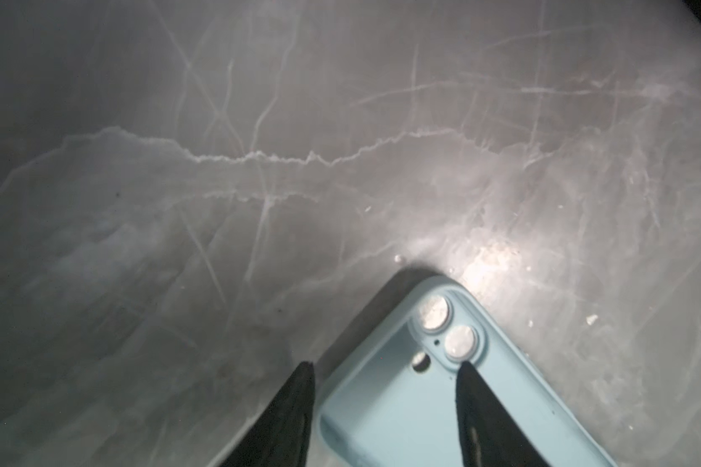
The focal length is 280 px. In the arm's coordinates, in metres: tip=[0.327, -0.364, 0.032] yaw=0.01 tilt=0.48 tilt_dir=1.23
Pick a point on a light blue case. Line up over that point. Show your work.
Light blue case: pixel (385, 417)
Where the gripper would land: (376, 354)
Gap right in the picture: about 0.004 m
Gap up in the picture: about -0.025 m
Picture right, in the arm's axes = (cos(yaw), sin(yaw)) = (cos(0.01), sin(0.01)) = (1.000, 0.010)
Picture up, in the arm's axes = (-sin(yaw), cos(yaw)) = (-0.010, 1.000)
Move = gap right * picture right + gap up * picture up = 0.004 * (1.000, 0.010) + (-0.025) * (-0.010, 1.000) = (0.004, -0.025) m
Goal = tip + move = (0.327, -0.364) + (0.004, -0.025) = (0.331, -0.389) m
Distance to move = sqrt(0.004^2 + (-0.025)^2) = 0.025 m
Lined up already (within 0.02 m)? 0.025 >= 0.02, so no
